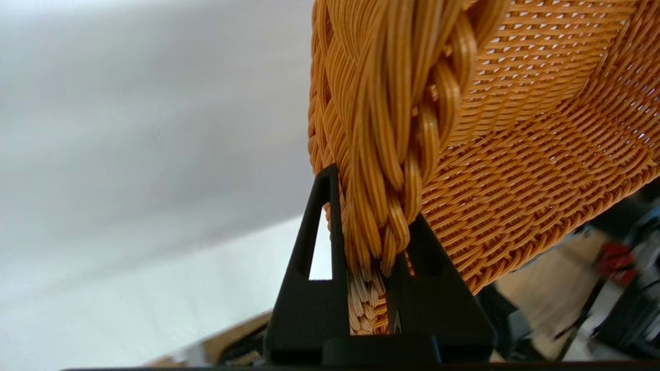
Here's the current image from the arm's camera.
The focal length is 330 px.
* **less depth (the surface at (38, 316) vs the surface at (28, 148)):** the surface at (28, 148)
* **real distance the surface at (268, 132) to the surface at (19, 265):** 20.4 centimeters
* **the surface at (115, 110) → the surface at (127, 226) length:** 9.3 centimeters
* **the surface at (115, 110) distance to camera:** 21.9 centimeters
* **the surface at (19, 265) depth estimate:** 23.8 centimeters
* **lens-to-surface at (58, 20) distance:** 18.6 centimeters
